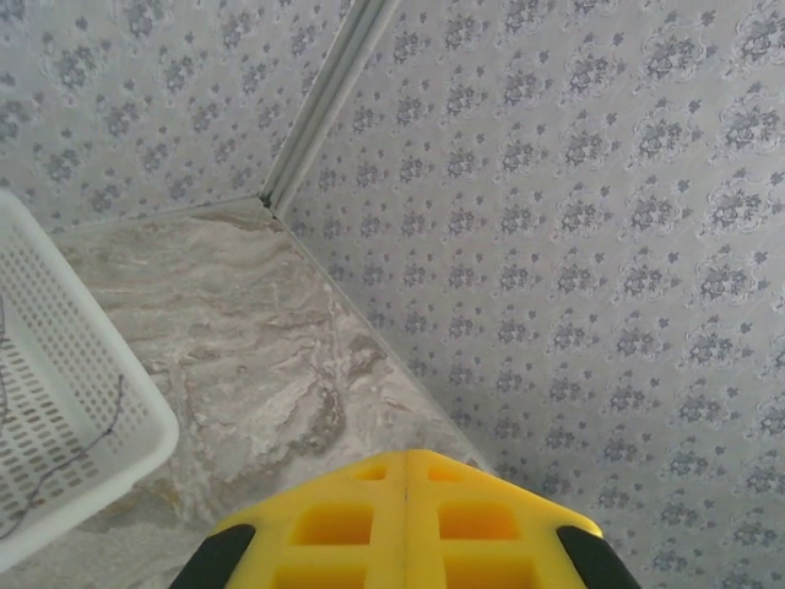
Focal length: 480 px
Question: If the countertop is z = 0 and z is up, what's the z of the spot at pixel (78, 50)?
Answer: 24.6 centimeters

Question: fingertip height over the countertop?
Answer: 47.2 centimeters

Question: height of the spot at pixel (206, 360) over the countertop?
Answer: 0.0 centimeters

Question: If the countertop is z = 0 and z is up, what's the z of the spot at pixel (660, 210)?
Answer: 42.9 centimeters

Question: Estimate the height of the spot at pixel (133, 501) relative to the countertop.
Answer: 0.0 centimeters

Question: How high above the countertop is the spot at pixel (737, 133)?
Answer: 53.7 centimeters

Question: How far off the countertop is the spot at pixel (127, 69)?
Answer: 22.9 centimeters

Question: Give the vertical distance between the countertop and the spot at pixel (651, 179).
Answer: 44.7 centimeters

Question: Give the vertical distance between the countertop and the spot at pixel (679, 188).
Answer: 46.0 centimeters

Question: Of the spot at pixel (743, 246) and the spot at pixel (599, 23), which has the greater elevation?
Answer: The spot at pixel (599, 23)

